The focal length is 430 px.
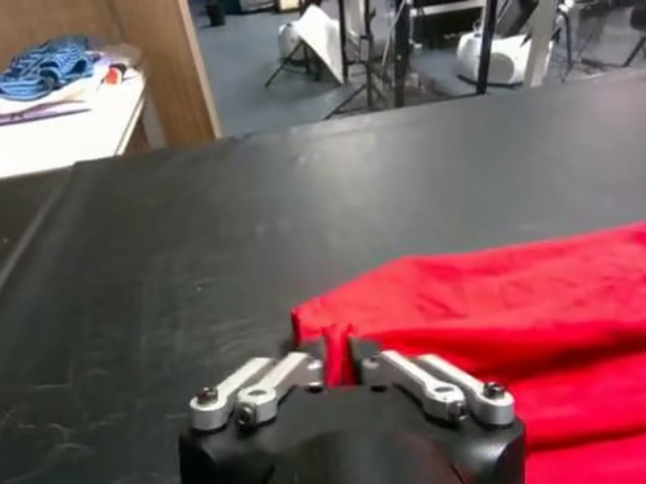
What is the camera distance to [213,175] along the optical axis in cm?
51.1

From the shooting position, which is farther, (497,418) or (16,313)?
(16,313)

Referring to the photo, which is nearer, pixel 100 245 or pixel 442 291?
pixel 442 291

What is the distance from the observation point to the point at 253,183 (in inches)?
19.23

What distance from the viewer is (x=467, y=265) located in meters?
0.325

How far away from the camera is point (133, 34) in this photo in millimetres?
1056

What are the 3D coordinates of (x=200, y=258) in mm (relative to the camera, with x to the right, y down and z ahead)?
(-111, 15, 389)

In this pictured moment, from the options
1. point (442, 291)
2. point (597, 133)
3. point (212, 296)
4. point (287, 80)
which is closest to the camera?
point (442, 291)

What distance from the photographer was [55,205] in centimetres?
49.2

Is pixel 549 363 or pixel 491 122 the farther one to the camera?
pixel 491 122

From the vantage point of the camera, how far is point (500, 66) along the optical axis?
2.629m

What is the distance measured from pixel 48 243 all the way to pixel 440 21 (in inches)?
155.26

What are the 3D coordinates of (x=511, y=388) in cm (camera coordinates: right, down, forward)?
(11.3, 8.8, 25.8)

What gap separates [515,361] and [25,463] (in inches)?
11.62

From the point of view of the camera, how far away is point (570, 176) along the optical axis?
440mm

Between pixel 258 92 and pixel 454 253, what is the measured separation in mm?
3084

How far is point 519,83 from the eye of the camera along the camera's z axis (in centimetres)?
269.6

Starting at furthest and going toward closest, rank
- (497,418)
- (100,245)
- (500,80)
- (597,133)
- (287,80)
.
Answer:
(287,80), (500,80), (597,133), (100,245), (497,418)

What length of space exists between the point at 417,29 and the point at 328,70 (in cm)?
102.2

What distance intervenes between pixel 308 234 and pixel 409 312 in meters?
0.144

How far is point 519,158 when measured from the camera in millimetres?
477

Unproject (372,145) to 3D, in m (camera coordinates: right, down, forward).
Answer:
(0.061, -0.119, 0.534)

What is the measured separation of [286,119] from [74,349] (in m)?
2.583
